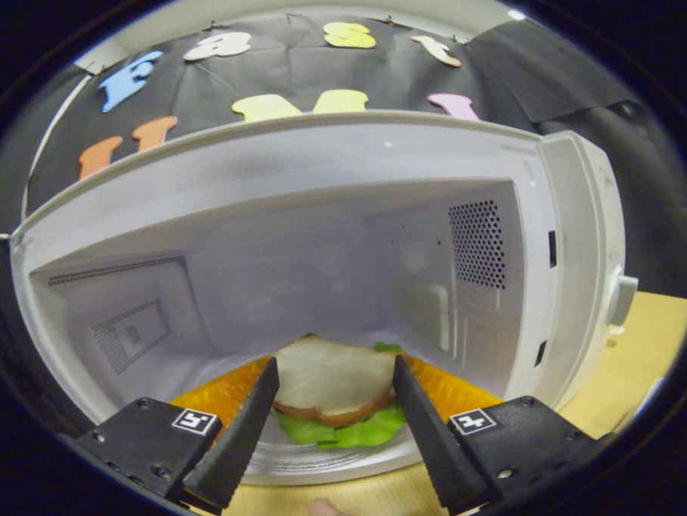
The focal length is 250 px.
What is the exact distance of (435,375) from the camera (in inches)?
4.49

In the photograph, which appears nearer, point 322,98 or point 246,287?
point 246,287

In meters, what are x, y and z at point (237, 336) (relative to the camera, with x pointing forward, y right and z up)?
(0.357, -0.175, -0.148)

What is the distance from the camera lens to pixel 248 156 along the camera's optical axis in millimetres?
72

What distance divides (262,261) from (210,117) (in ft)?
1.517

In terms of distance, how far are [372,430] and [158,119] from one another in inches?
30.79

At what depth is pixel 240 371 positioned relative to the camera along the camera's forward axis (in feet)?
0.397

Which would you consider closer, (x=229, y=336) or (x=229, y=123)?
(x=229, y=336)

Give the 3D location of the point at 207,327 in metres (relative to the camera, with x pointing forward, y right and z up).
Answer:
(0.339, -0.222, -0.129)

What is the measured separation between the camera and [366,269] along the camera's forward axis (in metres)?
0.395

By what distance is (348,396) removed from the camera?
0.137 meters

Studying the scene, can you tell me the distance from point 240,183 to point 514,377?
205 mm

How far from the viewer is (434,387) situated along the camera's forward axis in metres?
0.102

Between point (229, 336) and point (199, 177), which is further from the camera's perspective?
point (229, 336)

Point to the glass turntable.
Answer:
[296,458]

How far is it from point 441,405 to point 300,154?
0.128 meters

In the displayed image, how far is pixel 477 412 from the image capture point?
6.5 centimetres

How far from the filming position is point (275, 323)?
1.222ft
